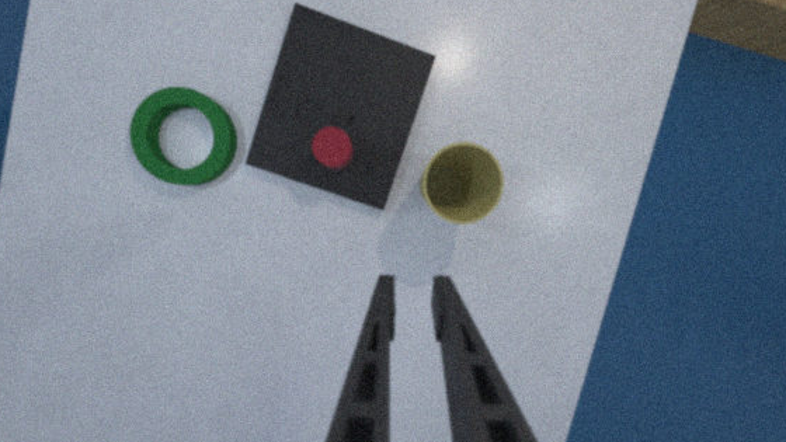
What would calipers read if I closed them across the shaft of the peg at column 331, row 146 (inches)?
1.6 inches
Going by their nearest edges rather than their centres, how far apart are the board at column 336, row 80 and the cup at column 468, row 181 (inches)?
1.2 inches
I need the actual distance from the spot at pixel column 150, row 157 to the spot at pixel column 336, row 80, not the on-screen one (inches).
9.3 inches
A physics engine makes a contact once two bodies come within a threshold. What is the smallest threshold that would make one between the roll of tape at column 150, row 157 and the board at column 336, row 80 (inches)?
0.8 inches
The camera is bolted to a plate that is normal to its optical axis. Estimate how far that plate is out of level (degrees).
6°
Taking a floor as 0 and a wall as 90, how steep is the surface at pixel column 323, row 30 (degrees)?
0°
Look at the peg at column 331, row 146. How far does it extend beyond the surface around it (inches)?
2.0 inches
